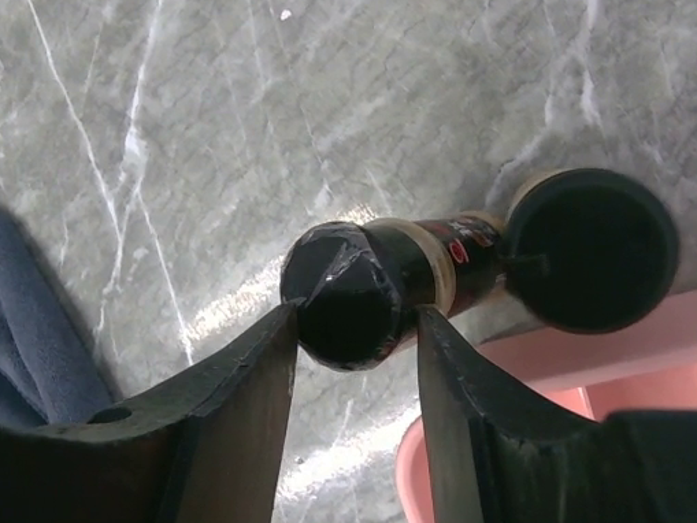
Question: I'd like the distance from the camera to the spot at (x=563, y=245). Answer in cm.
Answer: 16.0 centimetres, roughly.

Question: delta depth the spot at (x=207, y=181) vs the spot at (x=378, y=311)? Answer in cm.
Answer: Looks like 13.2 centimetres.

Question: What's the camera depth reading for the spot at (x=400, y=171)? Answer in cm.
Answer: Estimated at 24.0 centimetres.

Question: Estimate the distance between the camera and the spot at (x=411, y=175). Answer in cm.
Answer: 23.9 centimetres, roughly.

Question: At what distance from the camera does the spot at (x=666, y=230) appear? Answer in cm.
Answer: I'd say 15.1 centimetres.

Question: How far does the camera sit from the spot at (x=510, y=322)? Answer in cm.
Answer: Looks like 23.7 centimetres.

